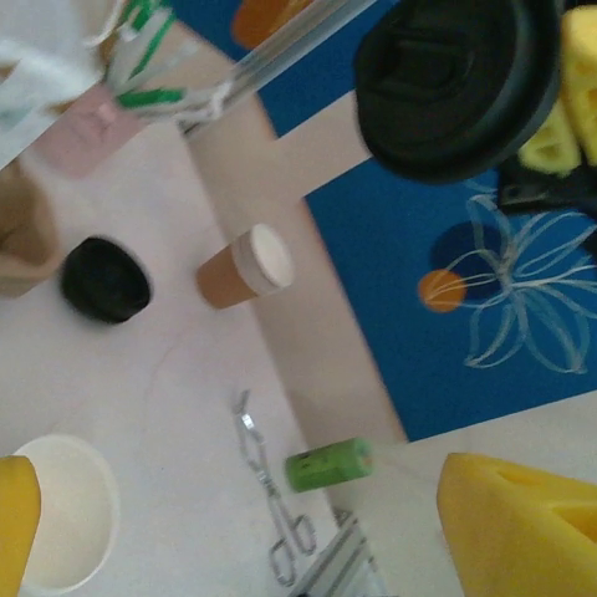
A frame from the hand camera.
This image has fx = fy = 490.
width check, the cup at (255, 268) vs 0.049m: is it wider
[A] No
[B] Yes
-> [B] Yes
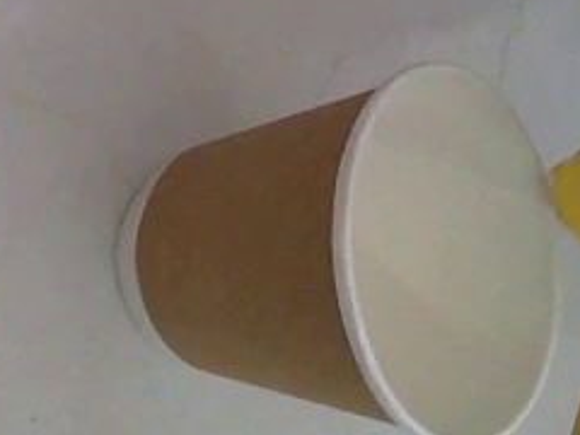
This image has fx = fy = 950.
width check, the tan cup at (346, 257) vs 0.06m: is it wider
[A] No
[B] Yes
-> [B] Yes
